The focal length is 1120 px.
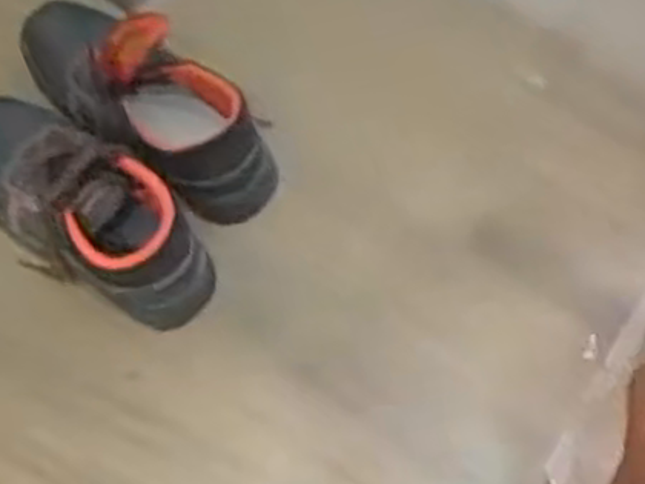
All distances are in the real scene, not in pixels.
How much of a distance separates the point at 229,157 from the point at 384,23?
24.2 cm

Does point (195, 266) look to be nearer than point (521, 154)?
Yes

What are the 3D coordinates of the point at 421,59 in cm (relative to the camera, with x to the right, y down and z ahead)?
(9.9, -18.3, 112.3)

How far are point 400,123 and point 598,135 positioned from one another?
0.197m

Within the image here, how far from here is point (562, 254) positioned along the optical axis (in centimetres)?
105.6

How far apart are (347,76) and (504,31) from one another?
17.1cm

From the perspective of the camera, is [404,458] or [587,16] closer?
[404,458]

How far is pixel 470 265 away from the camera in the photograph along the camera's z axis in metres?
1.056

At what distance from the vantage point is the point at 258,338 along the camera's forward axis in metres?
1.027

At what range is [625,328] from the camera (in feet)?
3.363

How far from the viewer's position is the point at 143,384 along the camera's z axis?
0.998 m

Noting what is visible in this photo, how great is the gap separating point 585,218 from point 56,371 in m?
0.508

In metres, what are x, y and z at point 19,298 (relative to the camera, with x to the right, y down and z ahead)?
(-0.267, 0.050, 1.015)

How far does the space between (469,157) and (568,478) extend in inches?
12.84

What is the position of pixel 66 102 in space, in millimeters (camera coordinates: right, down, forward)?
(-232, -127, 1049)

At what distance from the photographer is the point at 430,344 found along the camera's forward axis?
3.338 feet

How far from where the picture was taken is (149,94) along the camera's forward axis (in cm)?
104.9

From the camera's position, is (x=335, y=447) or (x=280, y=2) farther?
(x=280, y=2)

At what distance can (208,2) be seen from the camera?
1074mm

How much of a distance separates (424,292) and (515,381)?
11.9 cm

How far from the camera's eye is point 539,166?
1.093 m
